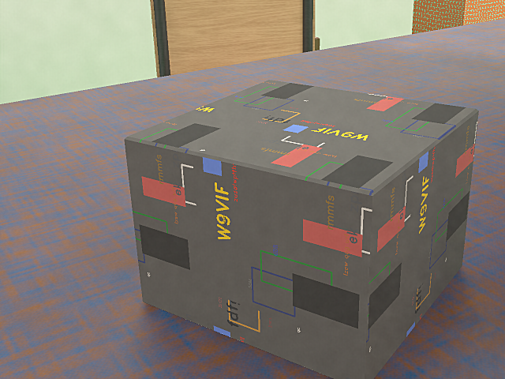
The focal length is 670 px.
Q: Let me know the depth of the box seen at (304, 219). Answer in mm. A rough figure will do.
A: 178
Q: Let me know the depth of point (173, 197). Answer in mm. A rough figure will do.
A: 205
Q: Let me know the depth of point (316, 166). Answer in mm. A rough figure will do.
A: 180
Q: Let me know the depth of point (325, 23). Answer in mm. A rough figure will do.
A: 3642
Q: Let me know the depth of point (158, 119). Answer in mm. A rough figure will do.
A: 430
Q: Let me know the depth of point (132, 161). Answer in mm. A rough figure will do.
A: 210
